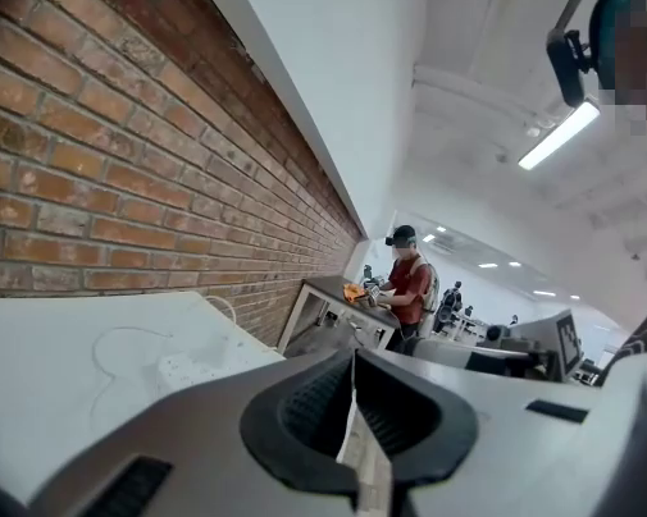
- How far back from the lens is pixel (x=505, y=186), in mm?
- 2153 millimeters
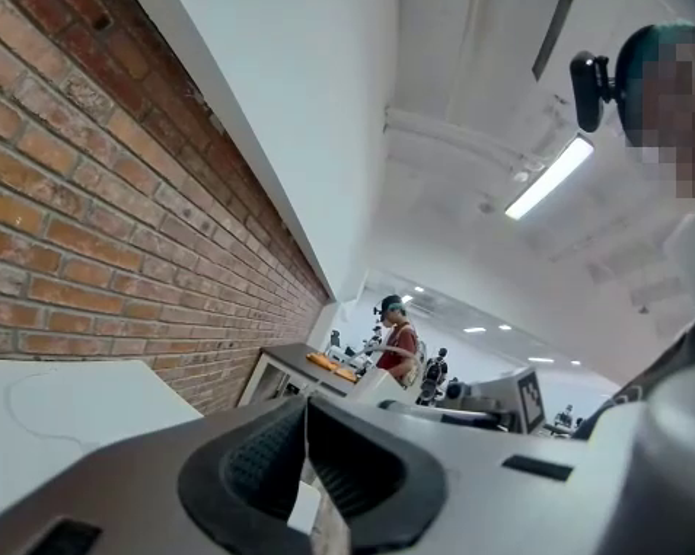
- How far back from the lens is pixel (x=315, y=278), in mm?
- 2006 millimeters
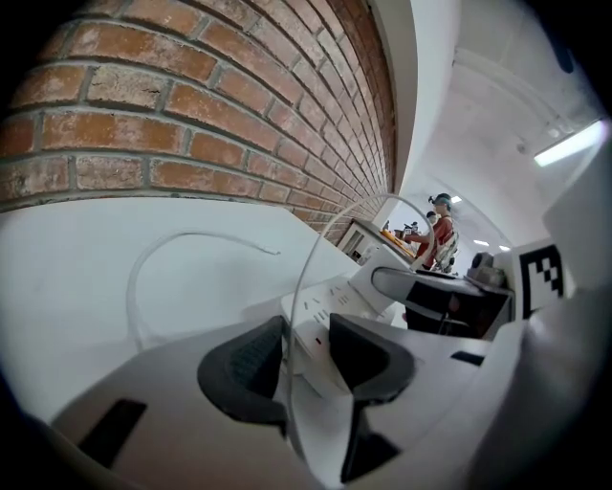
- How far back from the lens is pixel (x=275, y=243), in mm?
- 259 millimeters
